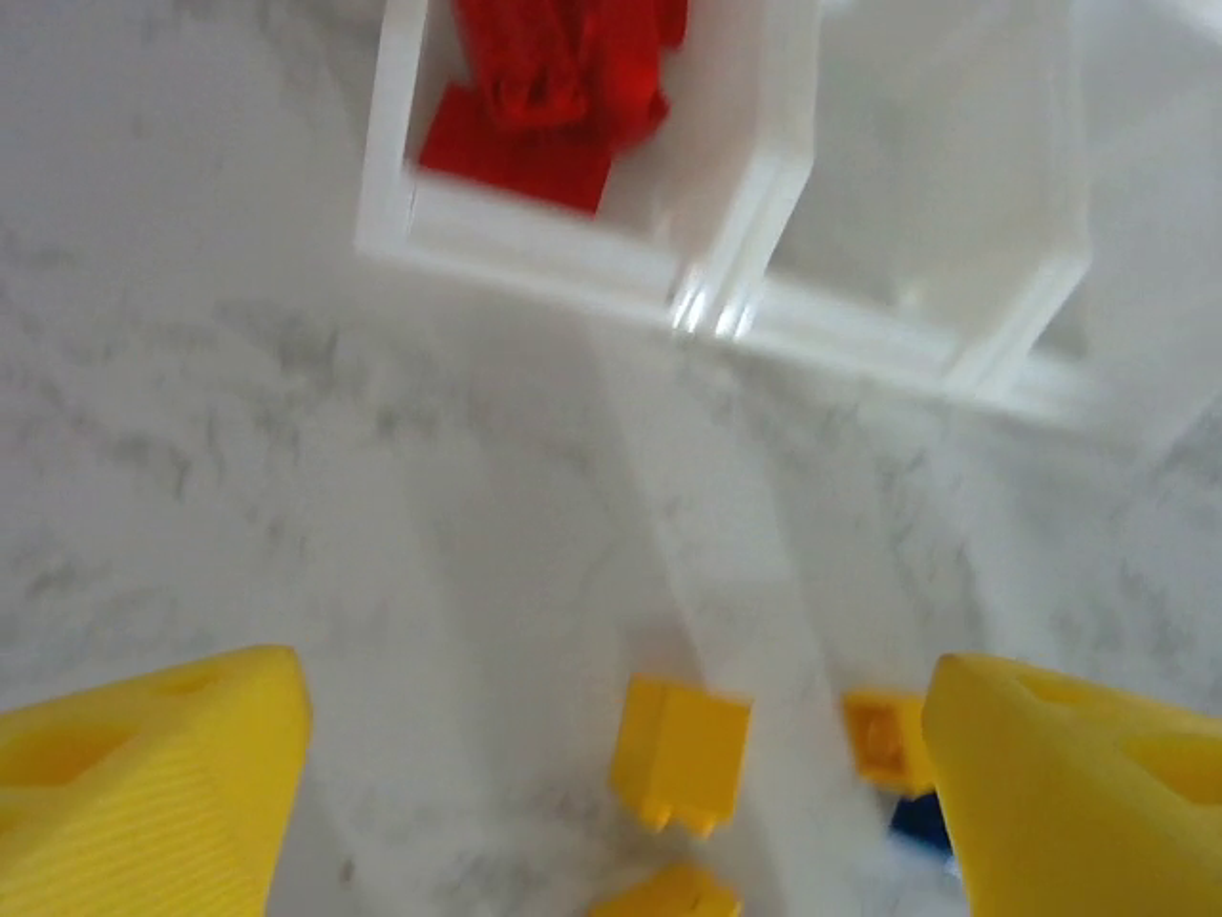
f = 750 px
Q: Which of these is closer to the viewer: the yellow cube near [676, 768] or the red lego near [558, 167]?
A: yellow cube
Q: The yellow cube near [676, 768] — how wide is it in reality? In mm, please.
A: 41
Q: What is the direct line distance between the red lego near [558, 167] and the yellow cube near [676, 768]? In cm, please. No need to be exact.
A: 21
